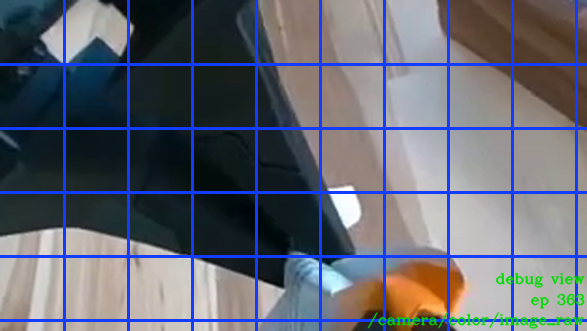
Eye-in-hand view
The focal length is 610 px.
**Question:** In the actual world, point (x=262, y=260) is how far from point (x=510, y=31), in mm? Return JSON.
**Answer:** {"value_mm": 166}

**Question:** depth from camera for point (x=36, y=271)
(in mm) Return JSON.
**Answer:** {"value_mm": 284}

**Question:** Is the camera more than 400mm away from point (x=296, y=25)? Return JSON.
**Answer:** {"value": false}

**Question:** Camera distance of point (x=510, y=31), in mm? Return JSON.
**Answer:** {"value_mm": 245}

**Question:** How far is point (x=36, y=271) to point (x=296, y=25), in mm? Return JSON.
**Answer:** {"value_mm": 177}

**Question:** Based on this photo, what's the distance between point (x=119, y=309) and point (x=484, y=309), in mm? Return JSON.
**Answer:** {"value_mm": 148}

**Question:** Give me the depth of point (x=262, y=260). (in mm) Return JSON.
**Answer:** {"value_mm": 130}

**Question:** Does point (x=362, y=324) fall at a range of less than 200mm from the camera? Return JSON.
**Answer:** {"value": true}

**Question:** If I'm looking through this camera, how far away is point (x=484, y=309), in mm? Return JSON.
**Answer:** {"value_mm": 205}

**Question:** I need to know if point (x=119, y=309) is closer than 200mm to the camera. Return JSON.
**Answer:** {"value": false}

